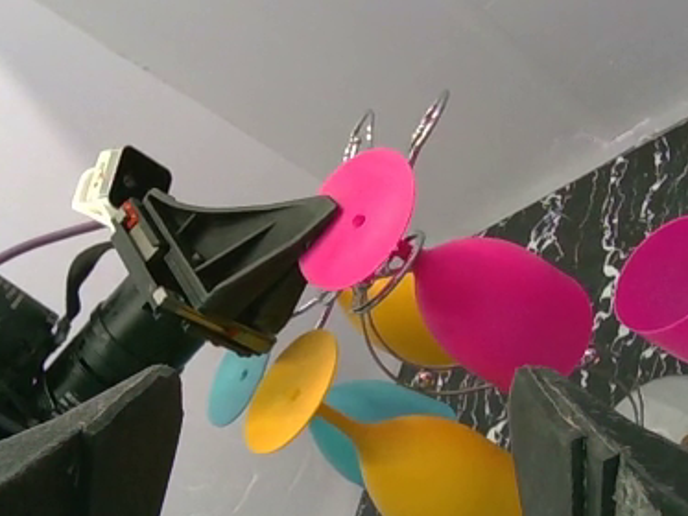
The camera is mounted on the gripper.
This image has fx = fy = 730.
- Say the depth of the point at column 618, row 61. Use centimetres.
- about 78.5 centimetres
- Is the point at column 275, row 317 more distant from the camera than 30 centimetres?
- yes
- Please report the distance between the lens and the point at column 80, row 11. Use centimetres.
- about 100.6 centimetres
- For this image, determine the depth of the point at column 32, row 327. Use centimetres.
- about 38.2 centimetres
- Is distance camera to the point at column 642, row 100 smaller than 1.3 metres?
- yes
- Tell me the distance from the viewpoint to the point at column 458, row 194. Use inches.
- about 41.4 inches
